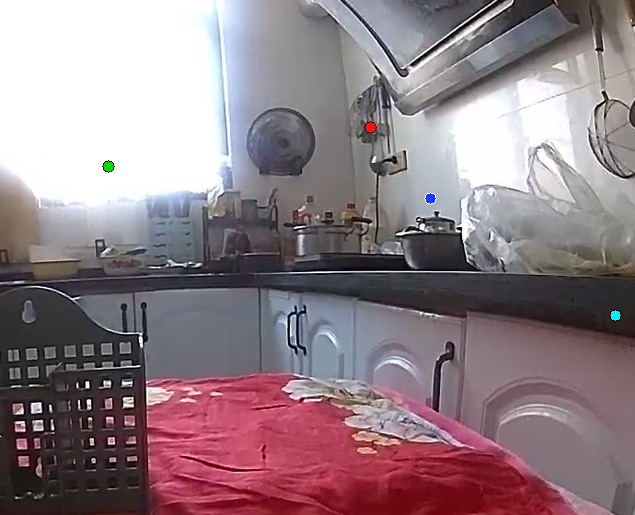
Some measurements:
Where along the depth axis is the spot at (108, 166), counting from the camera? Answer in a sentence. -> The depth is 2.34 metres.
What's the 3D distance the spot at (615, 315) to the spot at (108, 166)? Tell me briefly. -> Estimated: 2.26 metres.
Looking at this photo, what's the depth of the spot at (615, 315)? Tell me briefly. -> 0.44 metres or so.
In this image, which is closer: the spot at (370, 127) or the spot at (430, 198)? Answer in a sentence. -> The spot at (430, 198) is the nearer one.
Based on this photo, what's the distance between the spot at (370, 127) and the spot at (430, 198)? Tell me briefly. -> roughly 0.55 metres
